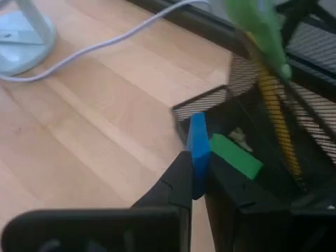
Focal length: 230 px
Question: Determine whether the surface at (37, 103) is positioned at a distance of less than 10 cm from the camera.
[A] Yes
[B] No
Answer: B

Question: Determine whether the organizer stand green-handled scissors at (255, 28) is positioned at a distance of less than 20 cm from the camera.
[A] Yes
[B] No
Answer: A

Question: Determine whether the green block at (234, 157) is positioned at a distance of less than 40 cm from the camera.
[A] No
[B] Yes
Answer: B

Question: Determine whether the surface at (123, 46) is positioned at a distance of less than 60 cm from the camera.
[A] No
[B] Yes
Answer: B

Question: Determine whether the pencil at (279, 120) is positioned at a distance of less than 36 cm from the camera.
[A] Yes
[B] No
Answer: A

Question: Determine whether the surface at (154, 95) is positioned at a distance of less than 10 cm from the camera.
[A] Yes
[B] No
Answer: B

